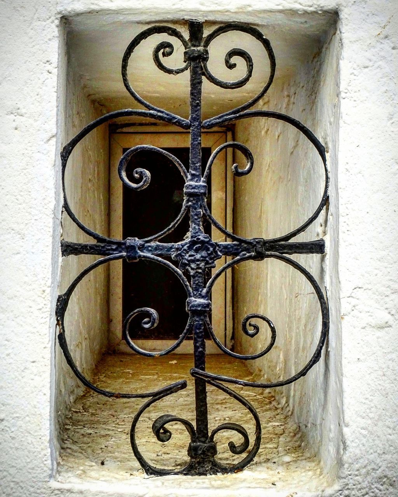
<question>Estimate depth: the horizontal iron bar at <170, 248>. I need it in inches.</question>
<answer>42.6 inches</answer>
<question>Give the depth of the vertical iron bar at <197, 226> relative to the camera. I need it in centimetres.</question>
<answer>108.3 centimetres</answer>
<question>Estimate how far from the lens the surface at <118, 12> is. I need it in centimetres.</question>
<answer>106.1 centimetres</answer>
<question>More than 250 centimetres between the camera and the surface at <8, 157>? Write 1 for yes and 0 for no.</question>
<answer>0</answer>
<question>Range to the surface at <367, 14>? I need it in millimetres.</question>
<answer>1042 millimetres</answer>
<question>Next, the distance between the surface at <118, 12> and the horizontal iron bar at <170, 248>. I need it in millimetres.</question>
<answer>366 millimetres</answer>
